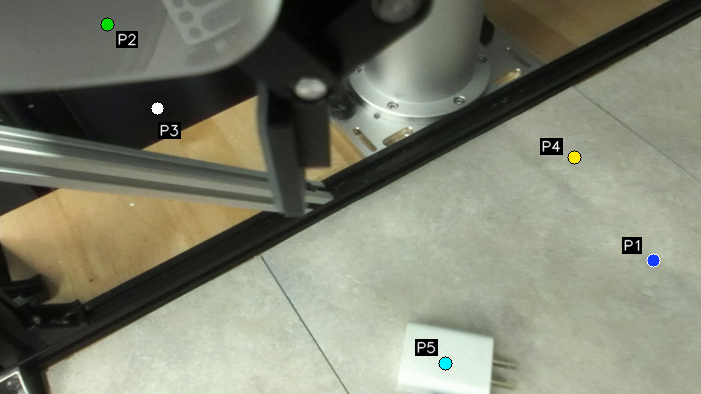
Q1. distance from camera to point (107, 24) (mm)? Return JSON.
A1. {"answer_mm": 73}

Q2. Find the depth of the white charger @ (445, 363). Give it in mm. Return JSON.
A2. {"answer_mm": 326}

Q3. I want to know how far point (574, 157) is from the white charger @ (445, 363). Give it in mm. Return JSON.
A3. {"answer_mm": 209}

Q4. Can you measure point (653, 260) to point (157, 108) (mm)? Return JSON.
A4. {"answer_mm": 451}

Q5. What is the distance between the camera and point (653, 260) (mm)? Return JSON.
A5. {"answer_mm": 390}

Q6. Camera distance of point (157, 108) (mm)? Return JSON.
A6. {"answer_mm": 555}

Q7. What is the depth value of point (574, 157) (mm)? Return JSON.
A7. {"answer_mm": 444}

